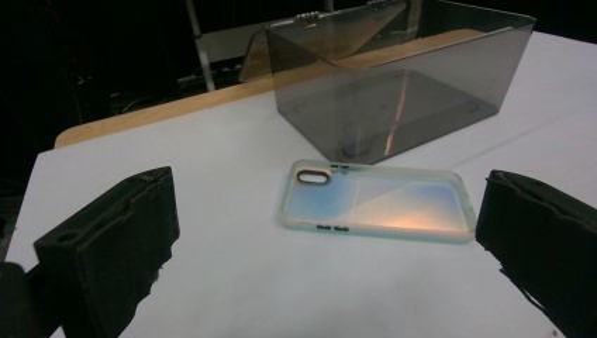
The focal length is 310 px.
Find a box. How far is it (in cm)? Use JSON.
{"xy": [392, 69], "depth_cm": 23.4}
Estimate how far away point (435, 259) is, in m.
0.21
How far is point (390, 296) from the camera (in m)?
0.19
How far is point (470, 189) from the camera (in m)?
0.26
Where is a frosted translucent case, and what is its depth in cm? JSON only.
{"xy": [355, 199], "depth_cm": 25.8}
